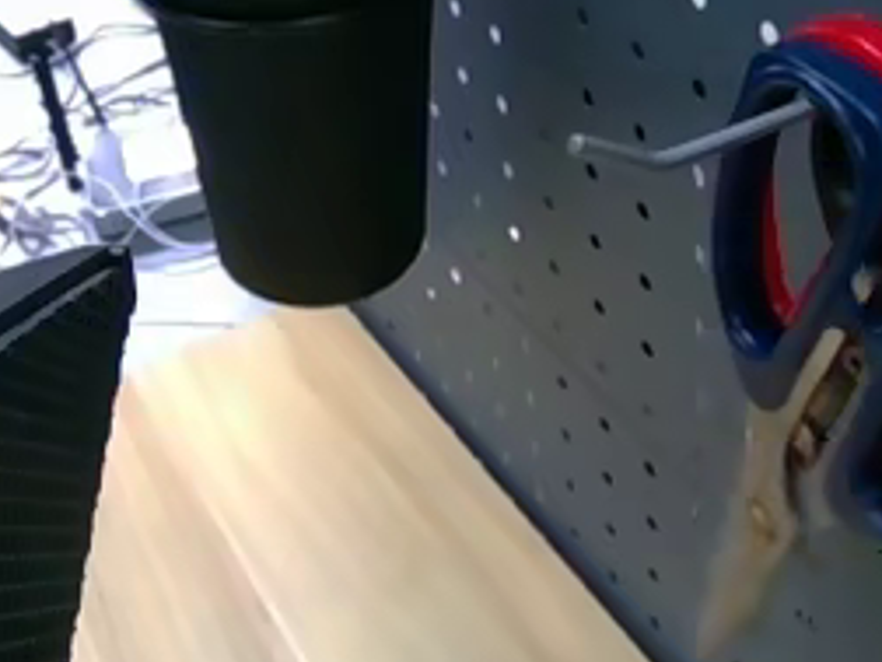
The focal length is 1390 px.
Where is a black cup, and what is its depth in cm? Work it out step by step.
Location: (299, 54)
Edge pixels: (180, 93), (429, 9)
Size in pixels = sqrt((429 - 180)^2 + (93 - 9)^2) = 263 px
True size: about 6.3 cm
Distance from the camera = focal length * true size / size in pixels = 1390 * 6.3 / 263 = 33.3 cm
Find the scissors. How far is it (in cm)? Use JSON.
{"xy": [841, 355], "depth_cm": 24.4}
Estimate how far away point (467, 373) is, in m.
0.532
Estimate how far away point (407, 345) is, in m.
0.592
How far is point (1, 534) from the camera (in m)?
0.077
